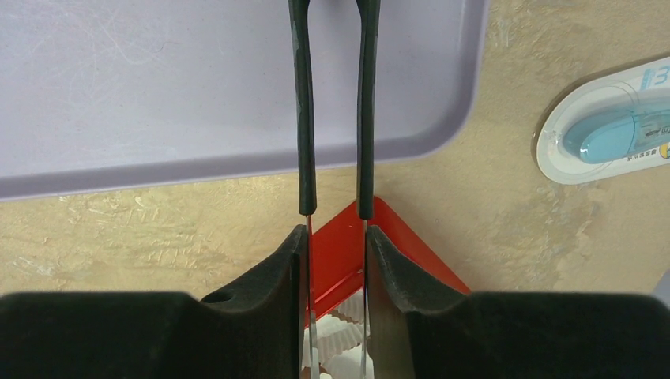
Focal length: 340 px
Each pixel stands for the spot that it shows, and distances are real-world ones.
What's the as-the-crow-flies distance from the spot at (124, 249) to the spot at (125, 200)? Roughly 36 mm
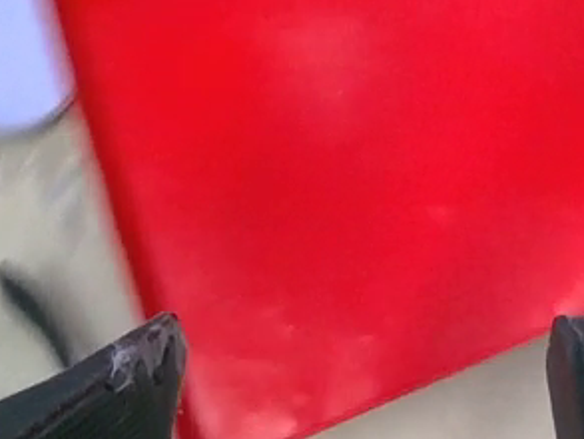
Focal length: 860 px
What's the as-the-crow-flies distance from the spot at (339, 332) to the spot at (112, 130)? Roughly 108 mm
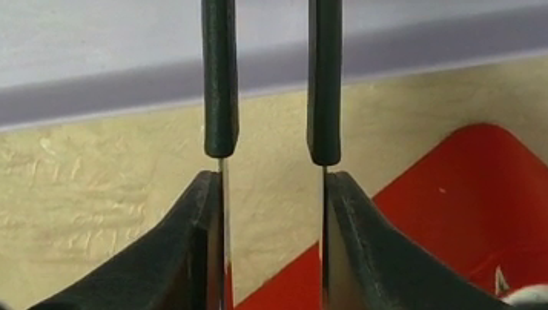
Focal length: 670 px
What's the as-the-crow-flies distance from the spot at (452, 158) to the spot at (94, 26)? Roughly 111 mm
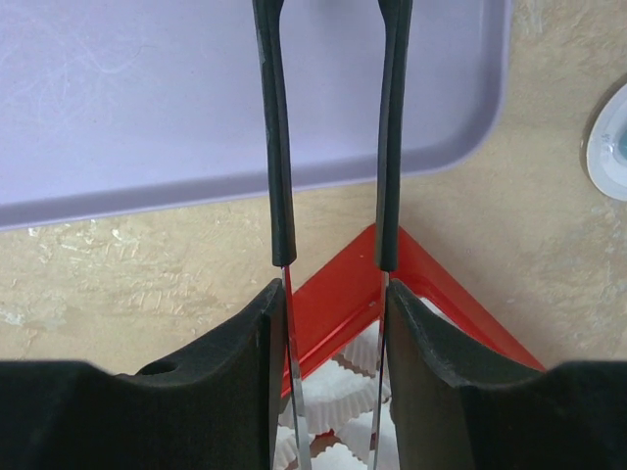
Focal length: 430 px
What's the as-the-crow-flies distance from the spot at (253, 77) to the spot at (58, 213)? Roughly 113 mm
